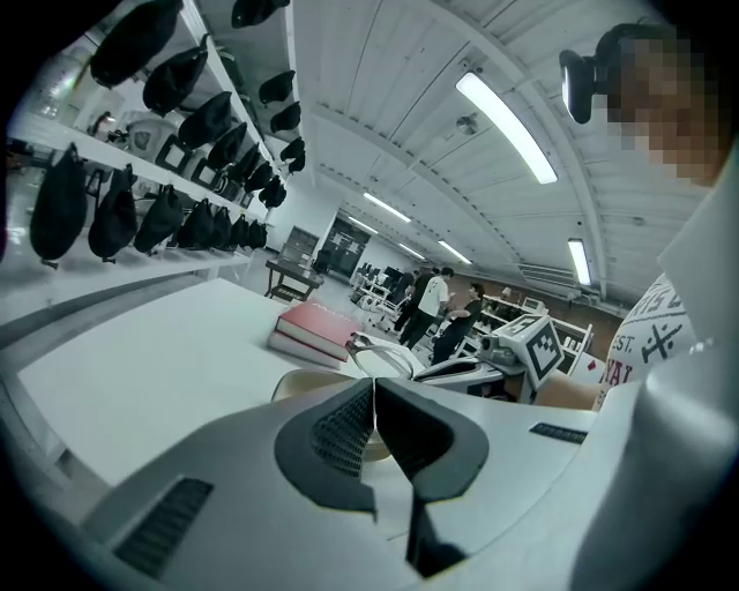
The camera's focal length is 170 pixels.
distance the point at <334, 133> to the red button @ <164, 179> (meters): red button not found
